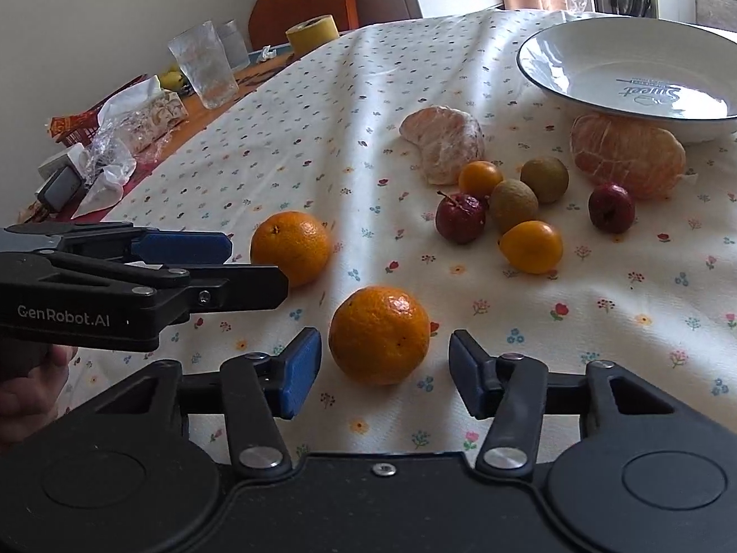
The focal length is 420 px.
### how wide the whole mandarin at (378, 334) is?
Roughly 40 millimeters

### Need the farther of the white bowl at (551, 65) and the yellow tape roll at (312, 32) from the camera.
The yellow tape roll

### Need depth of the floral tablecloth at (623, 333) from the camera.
Roughly 146 millimeters

